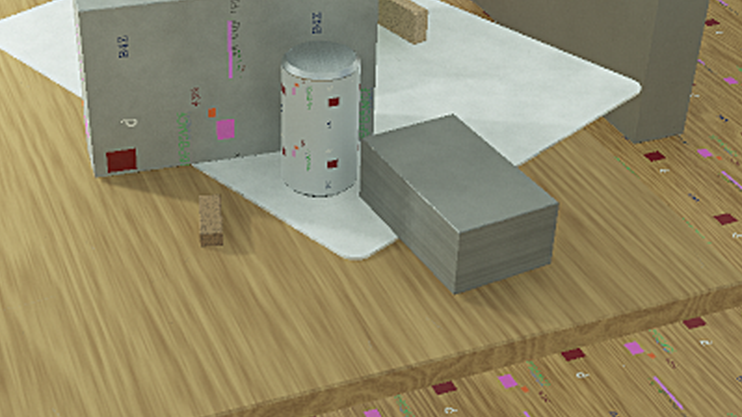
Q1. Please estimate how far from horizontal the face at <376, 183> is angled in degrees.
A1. 90

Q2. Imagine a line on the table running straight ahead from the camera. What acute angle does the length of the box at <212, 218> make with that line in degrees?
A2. 9

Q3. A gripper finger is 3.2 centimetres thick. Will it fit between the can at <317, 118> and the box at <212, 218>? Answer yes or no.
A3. yes

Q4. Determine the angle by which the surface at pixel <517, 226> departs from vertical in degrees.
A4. 1

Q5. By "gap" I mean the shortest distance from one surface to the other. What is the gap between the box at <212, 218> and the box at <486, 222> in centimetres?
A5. 12.0

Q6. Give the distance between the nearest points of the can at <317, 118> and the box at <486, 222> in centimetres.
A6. 1.1

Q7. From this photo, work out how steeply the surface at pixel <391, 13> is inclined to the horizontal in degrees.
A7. 89

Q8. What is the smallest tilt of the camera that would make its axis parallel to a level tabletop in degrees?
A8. 35

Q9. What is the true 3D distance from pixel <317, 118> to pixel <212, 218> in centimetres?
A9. 12.0

